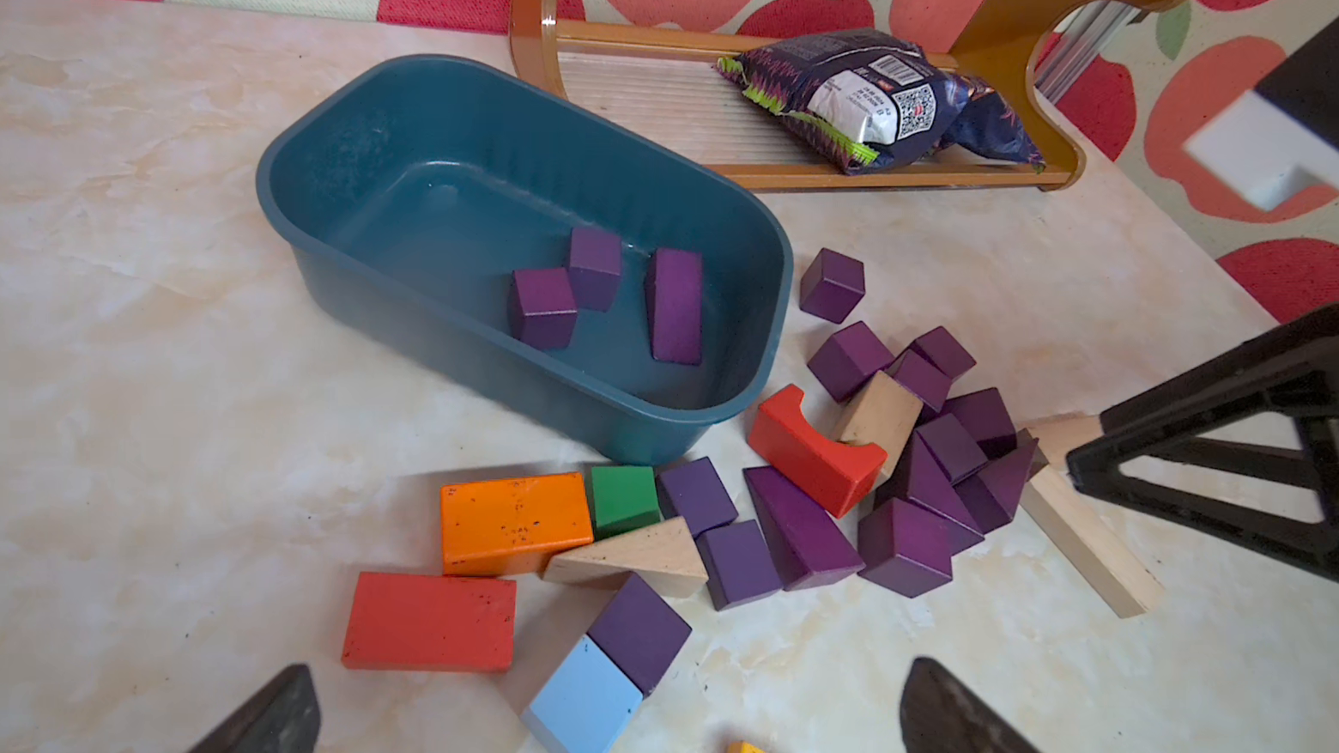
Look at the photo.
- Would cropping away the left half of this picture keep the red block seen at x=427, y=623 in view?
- No.
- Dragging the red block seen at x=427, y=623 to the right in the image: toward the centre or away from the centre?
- Toward the centre.
